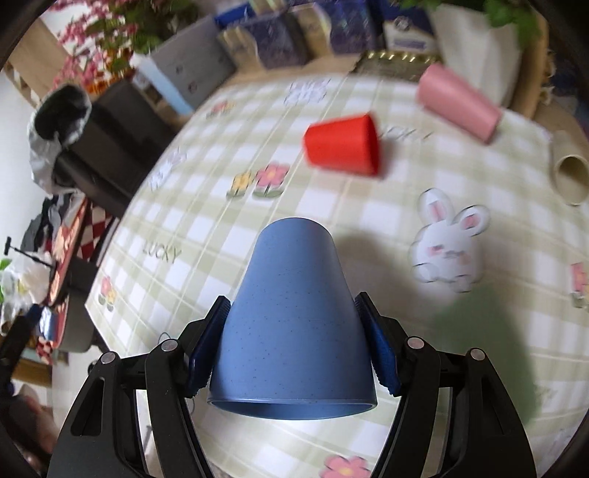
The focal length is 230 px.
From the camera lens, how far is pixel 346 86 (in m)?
0.304

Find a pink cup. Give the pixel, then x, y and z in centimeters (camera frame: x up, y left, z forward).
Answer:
(460, 100), at (16.5, -19.6, 16.6)

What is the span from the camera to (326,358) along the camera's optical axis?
0.069 m

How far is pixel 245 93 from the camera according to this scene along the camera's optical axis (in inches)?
15.78

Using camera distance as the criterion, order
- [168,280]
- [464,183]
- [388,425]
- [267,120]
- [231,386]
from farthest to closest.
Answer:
[267,120] → [168,280] → [464,183] → [388,425] → [231,386]

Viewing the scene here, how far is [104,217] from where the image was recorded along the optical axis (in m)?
1.247

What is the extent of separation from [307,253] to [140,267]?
289 millimetres

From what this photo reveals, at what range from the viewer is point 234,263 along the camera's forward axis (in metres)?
0.228

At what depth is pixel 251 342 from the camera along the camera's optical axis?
75 mm

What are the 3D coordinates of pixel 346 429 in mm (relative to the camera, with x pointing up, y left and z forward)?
(-147, -44, 131)

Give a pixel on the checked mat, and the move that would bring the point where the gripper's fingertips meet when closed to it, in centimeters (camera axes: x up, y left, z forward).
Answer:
(368, 228), offset (5.1, -6.9, 6.8)

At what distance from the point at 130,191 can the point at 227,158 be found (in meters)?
0.450

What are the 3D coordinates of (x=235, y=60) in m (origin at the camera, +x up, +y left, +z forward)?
(0.532, 0.159, 0.482)

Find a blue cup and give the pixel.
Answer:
(290, 331)

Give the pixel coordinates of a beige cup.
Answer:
(570, 172)

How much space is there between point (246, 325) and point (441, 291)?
0.157 meters

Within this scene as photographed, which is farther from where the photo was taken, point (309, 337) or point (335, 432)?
point (335, 432)

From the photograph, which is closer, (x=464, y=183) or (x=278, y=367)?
(x=278, y=367)

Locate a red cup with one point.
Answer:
(342, 145)

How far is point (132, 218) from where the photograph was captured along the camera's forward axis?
34.6 centimetres

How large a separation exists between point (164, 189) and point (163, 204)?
0.125ft

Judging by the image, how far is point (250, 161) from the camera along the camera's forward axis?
0.286m
